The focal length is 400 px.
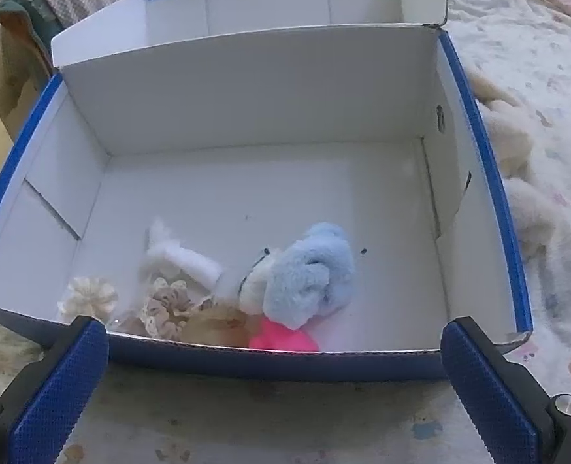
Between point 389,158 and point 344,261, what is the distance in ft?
0.52

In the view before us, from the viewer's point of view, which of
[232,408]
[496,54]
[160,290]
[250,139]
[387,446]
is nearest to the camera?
[387,446]

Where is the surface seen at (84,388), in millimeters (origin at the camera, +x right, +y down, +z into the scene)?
(-52, 42, 90)

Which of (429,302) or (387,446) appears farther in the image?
(429,302)

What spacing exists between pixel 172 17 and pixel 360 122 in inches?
12.66

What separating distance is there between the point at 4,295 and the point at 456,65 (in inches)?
14.27

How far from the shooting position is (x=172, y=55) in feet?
0.97

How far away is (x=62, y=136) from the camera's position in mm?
319

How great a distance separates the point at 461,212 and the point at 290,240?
13.5 cm

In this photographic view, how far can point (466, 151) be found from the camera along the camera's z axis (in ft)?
0.74

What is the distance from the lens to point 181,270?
0.987 ft

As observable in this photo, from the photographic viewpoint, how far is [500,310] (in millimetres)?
175

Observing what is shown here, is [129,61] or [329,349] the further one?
[129,61]

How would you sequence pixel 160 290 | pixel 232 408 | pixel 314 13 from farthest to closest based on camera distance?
pixel 314 13
pixel 160 290
pixel 232 408

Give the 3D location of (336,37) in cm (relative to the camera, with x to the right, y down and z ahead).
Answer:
(3.9, -14.5, 27.5)

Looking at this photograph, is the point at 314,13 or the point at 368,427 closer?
the point at 368,427

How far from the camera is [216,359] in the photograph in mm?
194

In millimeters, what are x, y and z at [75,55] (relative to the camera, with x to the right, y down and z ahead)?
(-210, -173, 333)

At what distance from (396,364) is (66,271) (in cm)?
29.5

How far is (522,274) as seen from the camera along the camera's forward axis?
159 mm

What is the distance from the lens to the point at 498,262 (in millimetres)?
178

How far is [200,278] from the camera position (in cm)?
30.1

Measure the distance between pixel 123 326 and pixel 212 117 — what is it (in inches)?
7.83
